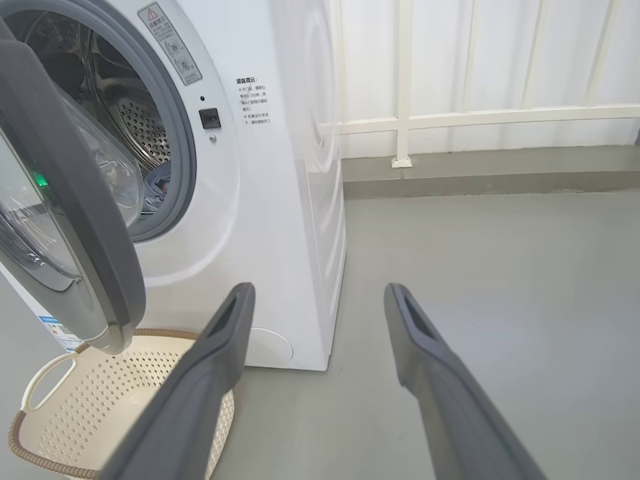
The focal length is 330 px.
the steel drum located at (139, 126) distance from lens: 694 mm
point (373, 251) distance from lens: 899 mm
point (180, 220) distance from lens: 452 mm
